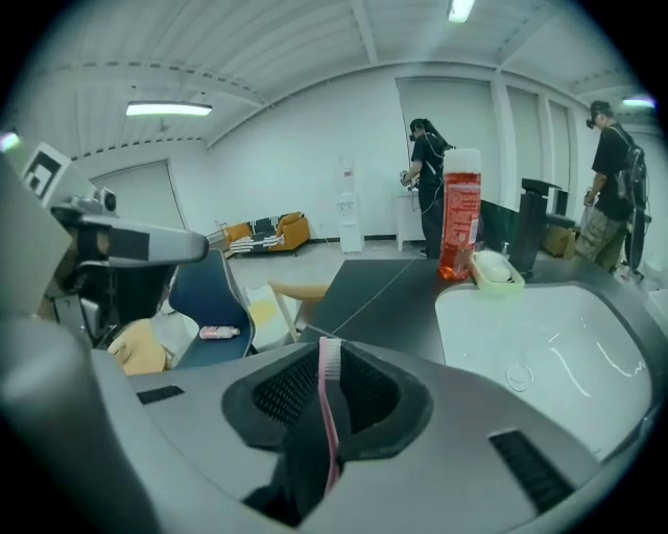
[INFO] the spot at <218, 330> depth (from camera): 62.0 cm.
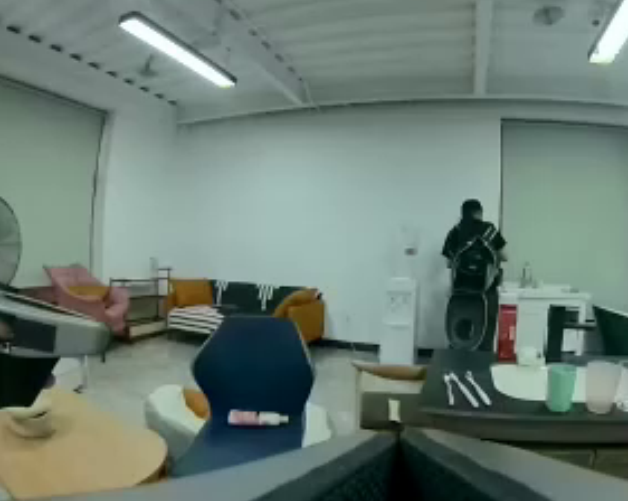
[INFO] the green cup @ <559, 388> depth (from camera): 54.4 cm.
